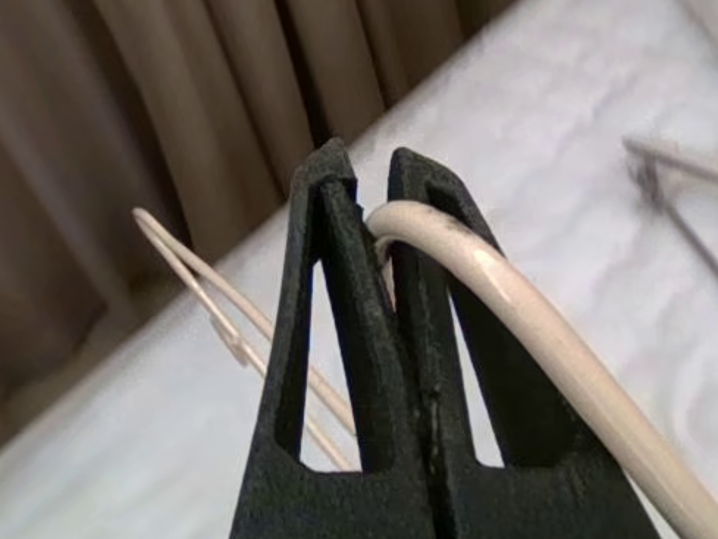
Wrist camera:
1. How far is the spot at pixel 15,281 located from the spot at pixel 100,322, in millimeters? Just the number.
217
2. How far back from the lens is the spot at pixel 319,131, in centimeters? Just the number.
178.7
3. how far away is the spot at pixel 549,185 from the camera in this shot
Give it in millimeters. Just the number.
959
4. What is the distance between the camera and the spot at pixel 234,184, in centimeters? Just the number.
164.4
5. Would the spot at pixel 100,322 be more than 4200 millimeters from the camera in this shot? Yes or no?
No.
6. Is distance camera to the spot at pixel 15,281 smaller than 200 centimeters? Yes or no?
Yes.
